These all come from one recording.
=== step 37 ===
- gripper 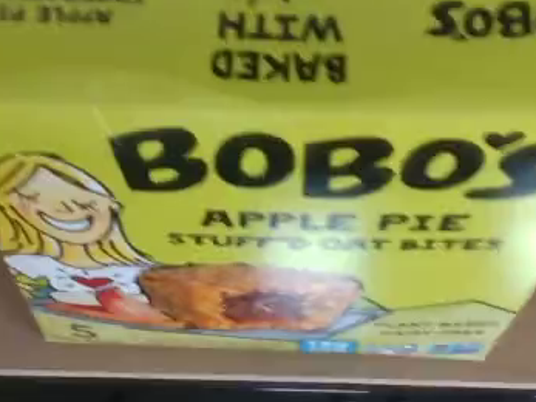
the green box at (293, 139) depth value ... 0.203 meters
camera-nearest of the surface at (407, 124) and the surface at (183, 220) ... the surface at (407, 124)
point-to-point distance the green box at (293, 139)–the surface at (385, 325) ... 0.111 meters
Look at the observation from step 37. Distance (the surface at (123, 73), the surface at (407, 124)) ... 0.061 meters
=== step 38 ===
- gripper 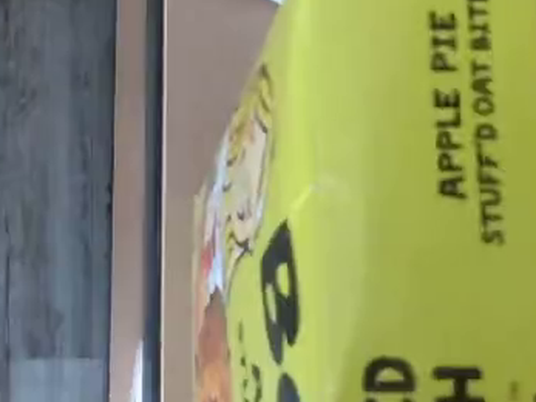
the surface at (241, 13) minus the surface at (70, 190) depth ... -0.712 meters
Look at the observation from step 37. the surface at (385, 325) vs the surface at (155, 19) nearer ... the surface at (155, 19)
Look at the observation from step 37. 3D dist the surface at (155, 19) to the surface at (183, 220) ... 0.054 meters
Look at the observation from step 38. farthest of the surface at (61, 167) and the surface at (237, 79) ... the surface at (61, 167)
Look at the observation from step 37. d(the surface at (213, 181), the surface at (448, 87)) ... 0.057 meters
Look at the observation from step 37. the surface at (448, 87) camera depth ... 0.197 meters
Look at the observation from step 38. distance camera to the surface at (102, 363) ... 0.974 meters
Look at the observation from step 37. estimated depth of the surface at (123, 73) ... 0.197 meters
